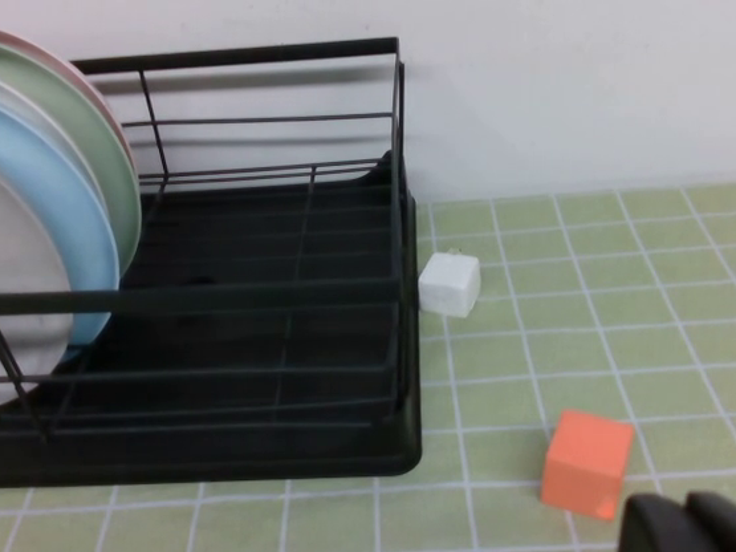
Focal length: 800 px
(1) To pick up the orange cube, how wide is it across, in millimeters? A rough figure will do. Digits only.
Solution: 37
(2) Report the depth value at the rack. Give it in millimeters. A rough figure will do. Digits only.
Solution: 376
